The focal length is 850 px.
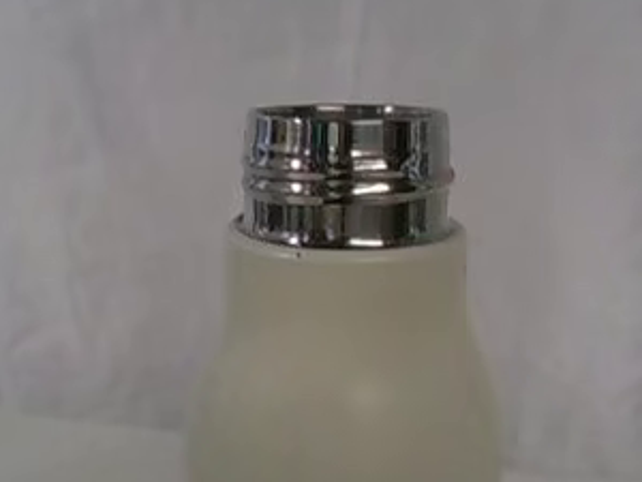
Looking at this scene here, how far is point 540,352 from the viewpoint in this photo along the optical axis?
1.733 feet

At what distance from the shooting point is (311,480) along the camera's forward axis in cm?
14.5

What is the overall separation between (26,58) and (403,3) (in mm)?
255

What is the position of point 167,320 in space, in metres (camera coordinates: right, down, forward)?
(-0.107, 0.056, 0.588)

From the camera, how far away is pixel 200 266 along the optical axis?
57.4 cm

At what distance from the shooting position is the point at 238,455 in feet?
0.50

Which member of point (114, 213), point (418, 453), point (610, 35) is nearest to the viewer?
point (418, 453)

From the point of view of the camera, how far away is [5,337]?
627 mm

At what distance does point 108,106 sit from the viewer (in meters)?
0.57

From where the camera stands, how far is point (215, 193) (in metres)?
0.56

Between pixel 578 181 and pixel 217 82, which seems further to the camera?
pixel 217 82

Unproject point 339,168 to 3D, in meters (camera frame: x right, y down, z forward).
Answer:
(0.003, -0.012, 0.149)

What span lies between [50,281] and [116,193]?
0.288ft

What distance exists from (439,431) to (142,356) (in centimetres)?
47.9

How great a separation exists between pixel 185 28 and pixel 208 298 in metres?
0.17

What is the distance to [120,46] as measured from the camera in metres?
0.56

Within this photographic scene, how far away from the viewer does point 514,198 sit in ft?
1.69

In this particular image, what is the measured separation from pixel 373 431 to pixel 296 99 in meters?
0.41

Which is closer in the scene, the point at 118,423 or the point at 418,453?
the point at 418,453

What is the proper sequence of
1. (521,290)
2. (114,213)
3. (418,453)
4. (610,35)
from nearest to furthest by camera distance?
(418,453), (610,35), (521,290), (114,213)

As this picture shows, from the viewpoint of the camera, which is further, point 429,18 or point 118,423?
point 118,423

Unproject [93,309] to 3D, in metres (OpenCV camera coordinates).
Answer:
(-0.164, 0.050, 0.603)

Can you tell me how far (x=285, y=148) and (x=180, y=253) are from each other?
43.4 centimetres
